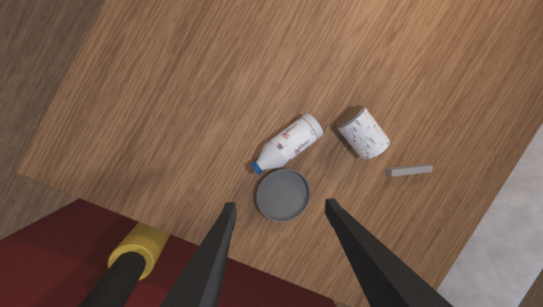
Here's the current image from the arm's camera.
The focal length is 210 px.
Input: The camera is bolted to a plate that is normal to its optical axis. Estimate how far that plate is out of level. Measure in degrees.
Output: 14°
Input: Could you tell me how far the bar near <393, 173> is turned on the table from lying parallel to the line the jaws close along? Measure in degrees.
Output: 2°
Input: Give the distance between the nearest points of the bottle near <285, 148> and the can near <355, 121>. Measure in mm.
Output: 42 mm
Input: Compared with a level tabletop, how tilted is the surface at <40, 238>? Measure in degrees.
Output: 90°
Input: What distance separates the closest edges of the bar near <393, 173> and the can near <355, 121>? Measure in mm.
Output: 85 mm
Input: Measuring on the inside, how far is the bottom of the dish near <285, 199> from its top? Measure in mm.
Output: 16 mm
